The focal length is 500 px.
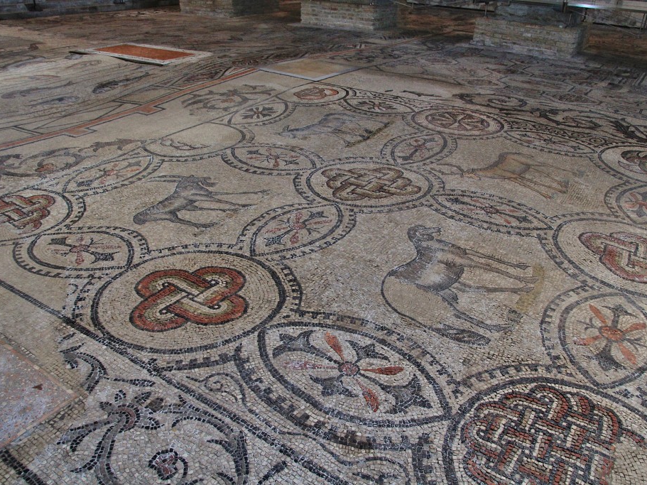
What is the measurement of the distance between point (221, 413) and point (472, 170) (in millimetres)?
2654

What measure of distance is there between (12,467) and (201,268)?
1.18 metres

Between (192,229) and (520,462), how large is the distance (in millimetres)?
2093

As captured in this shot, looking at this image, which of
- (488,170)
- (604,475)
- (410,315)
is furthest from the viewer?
(488,170)

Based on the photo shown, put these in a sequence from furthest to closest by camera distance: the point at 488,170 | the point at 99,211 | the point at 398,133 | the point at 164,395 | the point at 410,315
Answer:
the point at 398,133, the point at 488,170, the point at 99,211, the point at 410,315, the point at 164,395

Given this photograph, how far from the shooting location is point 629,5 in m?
7.41

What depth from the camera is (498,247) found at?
2.75 metres

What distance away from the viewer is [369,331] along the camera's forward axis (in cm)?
218

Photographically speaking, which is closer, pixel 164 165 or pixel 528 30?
pixel 164 165

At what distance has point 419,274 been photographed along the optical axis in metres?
2.55

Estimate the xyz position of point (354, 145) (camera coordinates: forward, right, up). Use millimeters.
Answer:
(4151, 255, 809)

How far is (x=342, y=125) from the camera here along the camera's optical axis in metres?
4.57

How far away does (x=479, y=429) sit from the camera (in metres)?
1.73

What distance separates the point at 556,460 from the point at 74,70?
6753 millimetres

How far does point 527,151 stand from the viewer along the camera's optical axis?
13.1 feet

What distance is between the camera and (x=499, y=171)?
3672mm

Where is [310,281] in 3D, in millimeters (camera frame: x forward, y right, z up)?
(2493, -63, -195)

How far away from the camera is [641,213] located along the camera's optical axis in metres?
3.11

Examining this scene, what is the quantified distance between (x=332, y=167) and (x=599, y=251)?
74.1 inches

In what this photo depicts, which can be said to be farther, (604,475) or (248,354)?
(248,354)

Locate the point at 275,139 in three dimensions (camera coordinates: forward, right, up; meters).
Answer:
(4.26, -0.40, 0.87)

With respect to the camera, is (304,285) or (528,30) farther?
(528,30)

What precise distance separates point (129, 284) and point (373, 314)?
1.20 meters
